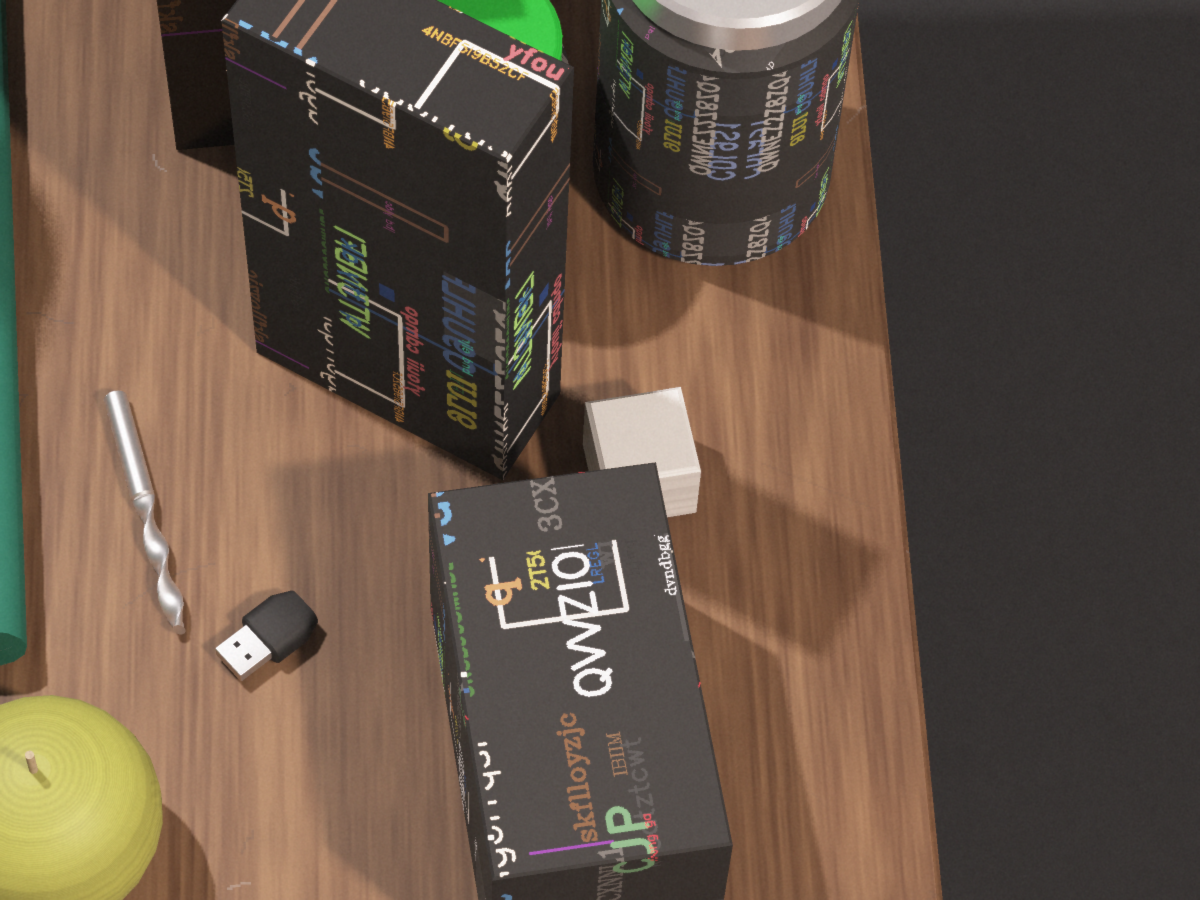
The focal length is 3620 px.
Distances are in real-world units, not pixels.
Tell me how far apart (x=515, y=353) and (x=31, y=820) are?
195mm

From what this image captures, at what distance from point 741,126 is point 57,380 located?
0.230 m

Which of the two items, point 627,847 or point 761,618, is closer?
point 627,847

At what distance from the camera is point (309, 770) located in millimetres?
1068

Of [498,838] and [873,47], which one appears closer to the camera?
[498,838]

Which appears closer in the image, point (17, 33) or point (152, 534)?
point (152, 534)

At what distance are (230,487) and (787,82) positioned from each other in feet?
0.696

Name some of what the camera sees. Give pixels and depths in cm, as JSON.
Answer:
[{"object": "plug", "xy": [268, 634], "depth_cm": 107.8}, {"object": "box", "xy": [575, 691], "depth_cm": 99.9}]

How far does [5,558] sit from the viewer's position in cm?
107.3

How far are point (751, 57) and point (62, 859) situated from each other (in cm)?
30.2

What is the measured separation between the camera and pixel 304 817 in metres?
1.061

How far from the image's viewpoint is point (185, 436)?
1.120 metres

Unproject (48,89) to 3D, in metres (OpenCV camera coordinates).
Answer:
(-0.180, -0.117, 1.180)

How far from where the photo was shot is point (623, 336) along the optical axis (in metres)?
1.142

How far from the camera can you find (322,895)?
105.0 cm

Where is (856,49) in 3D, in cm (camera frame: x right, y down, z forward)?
(8.5, -13.2, 119.7)

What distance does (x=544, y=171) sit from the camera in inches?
39.14

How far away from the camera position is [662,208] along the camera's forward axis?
1.126 m
